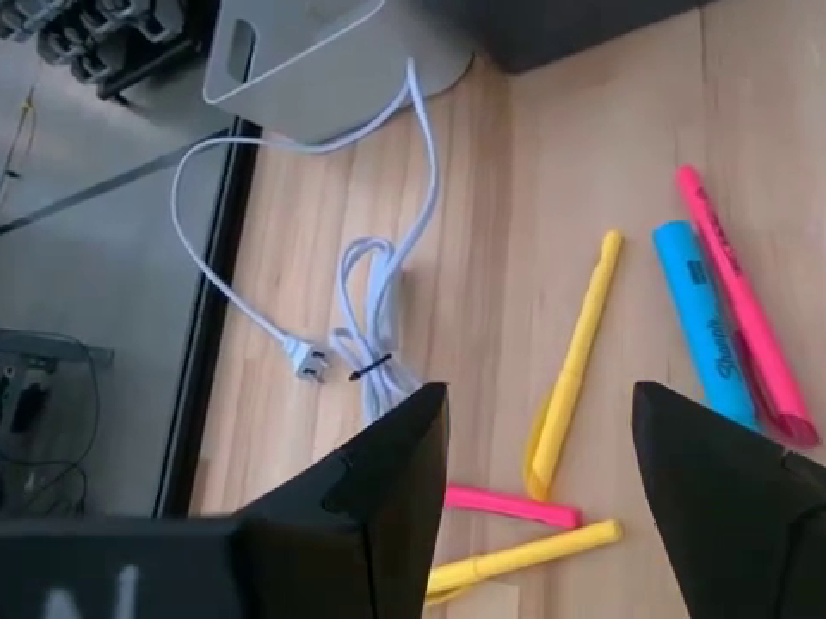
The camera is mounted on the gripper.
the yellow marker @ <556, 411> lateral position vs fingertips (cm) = 1.9 right
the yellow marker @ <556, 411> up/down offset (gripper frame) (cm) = 8.1 down
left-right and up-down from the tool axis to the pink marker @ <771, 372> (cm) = 9.9 right, 4.1 down
